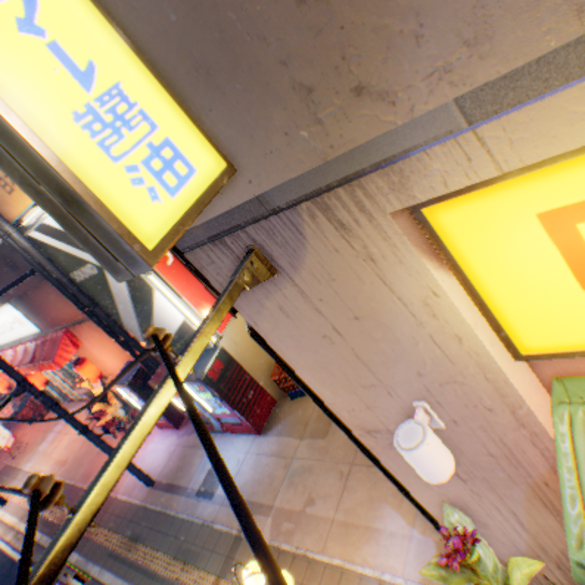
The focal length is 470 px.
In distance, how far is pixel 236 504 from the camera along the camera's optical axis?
134cm

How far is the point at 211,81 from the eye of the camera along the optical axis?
2.42 meters

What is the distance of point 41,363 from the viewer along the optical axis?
48.2ft

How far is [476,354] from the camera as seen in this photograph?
320cm

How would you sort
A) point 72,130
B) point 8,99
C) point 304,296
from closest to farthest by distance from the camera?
1. point 8,99
2. point 72,130
3. point 304,296

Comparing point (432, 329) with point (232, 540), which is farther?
point (232, 540)

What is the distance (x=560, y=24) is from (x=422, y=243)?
1.36 meters

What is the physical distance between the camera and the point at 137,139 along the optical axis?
2.37 metres

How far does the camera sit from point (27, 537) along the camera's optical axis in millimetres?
1864

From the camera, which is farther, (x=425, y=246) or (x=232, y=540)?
(x=232, y=540)

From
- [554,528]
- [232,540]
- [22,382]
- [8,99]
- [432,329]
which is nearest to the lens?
[8,99]

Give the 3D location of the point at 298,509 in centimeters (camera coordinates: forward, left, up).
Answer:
(904, -7, -381)

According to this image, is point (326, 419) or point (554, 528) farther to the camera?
point (326, 419)

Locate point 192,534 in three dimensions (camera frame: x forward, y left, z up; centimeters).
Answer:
(1035, 210, -489)

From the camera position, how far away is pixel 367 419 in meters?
4.49

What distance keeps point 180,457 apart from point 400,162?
1189cm

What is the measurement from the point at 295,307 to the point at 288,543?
21.3 feet

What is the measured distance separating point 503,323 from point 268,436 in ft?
28.4

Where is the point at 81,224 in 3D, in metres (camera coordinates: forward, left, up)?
(2.30, 1.06, 0.35)

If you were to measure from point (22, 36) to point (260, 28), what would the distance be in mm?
1114

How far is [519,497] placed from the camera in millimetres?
4357

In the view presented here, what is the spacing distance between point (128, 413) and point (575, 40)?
14.4 meters

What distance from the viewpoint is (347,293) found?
3.29m
